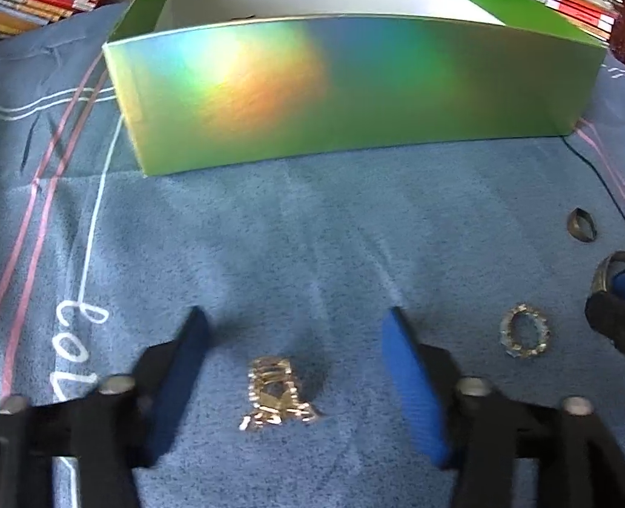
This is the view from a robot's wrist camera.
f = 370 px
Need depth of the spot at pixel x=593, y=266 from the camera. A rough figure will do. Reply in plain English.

I'd estimate 15 centimeters.

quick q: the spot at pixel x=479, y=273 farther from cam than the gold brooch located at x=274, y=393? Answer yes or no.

Yes.

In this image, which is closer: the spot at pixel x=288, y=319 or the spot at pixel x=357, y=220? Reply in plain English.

The nearer one is the spot at pixel x=288, y=319.

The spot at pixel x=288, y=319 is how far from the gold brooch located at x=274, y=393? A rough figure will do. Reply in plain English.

approx 3 centimeters

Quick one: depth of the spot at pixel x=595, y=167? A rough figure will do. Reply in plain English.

Estimated at 19 centimeters.

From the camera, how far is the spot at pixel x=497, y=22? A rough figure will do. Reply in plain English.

Roughly 24 centimeters from the viewpoint.

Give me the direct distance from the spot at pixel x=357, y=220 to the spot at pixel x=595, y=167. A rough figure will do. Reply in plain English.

Approximately 18 centimeters.

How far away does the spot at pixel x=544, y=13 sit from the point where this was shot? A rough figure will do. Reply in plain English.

It's 19 centimeters away.

